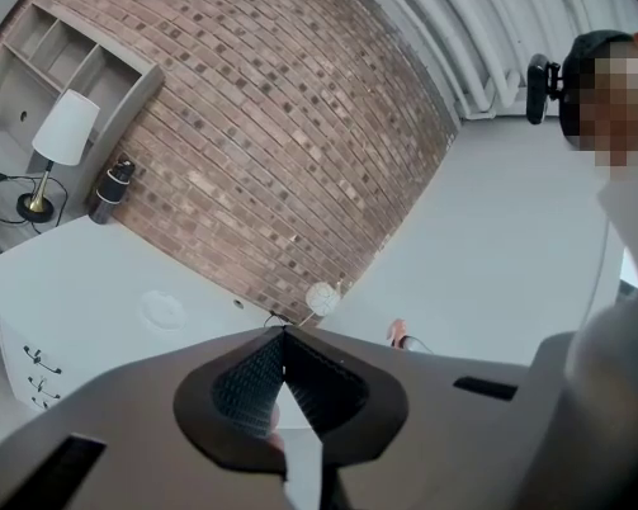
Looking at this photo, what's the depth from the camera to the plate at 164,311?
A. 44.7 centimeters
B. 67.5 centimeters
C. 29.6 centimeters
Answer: A.
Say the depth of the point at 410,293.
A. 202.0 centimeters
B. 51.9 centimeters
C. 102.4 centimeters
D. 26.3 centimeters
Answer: C.
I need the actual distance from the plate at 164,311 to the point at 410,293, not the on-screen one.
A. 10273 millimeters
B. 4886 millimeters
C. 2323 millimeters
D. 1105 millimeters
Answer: D.
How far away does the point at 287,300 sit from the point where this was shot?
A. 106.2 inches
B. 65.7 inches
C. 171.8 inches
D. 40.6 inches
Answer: D.
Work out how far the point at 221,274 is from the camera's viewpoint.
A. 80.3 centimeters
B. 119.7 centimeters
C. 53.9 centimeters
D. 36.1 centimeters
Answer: A.
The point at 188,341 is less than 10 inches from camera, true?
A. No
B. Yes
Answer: A.
